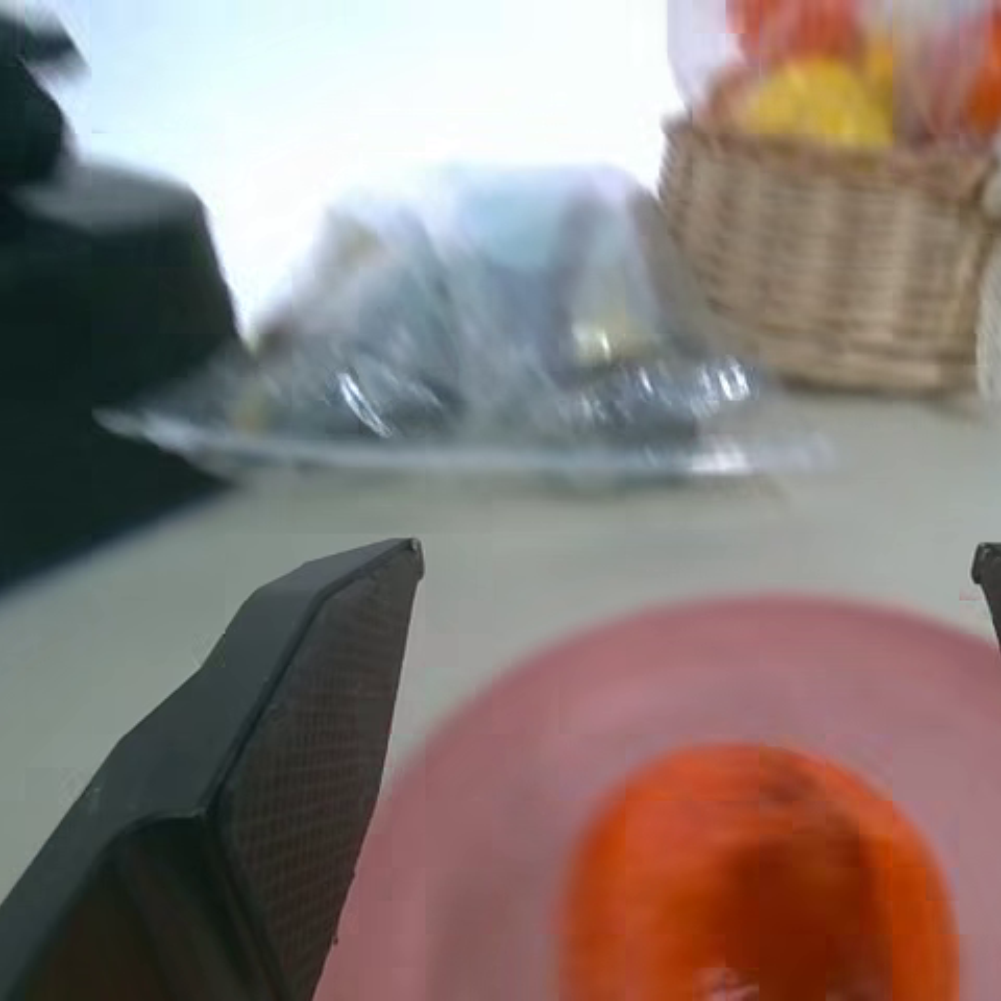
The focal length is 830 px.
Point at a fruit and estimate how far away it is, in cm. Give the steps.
Location: (743, 870)
Endpoints: (572, 873), (937, 873)
Span in pixels = 937 − 572 = 365 px
True span ≈ 7.1 cm
Distance = focal length × true span ÷ span in pixels = 830 × 7.1 ÷ 365 = 16.1 cm
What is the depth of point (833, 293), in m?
0.37
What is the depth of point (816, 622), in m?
0.23
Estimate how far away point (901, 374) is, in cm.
37.3
